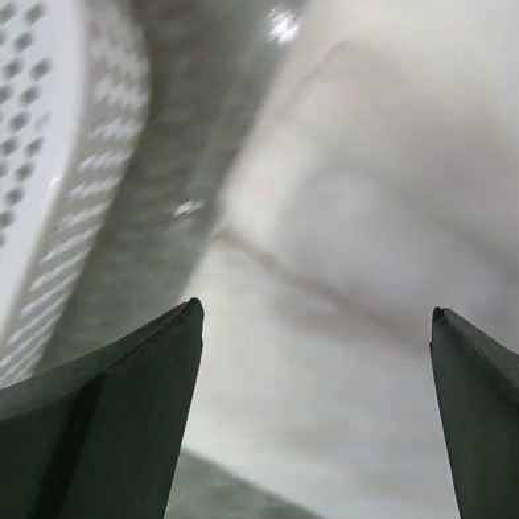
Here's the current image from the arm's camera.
- Given the gripper's current pointing direction, how far ahead of the fingertips is the white basket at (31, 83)? A rough figure will do.
- 4 inches
- To grab the white basket, do I steer left or right?
- left
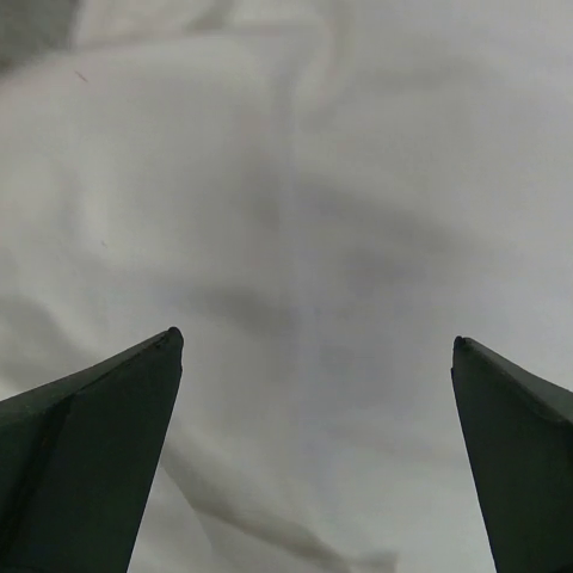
- Given the gripper's current pointing direction, how far ahead of the fingertips is the cloth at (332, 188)? A rough figure will do.
- 4 inches
